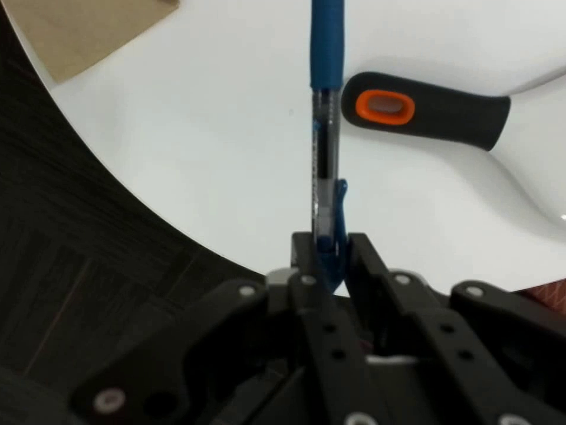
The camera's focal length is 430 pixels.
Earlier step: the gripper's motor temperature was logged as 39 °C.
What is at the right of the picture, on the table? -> It is a utensil with a black handle and an orange-rimmed hole.
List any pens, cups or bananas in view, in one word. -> Pen
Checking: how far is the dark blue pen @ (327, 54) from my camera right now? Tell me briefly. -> It's about 145mm away.
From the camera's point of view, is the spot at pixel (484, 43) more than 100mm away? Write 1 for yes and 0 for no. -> 1
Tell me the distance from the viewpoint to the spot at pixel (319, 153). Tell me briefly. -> Approximately 154mm.
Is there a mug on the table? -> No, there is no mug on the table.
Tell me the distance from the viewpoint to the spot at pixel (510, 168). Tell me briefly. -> Roughly 315mm.
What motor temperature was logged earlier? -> The logged motor temperature was 39 °C.
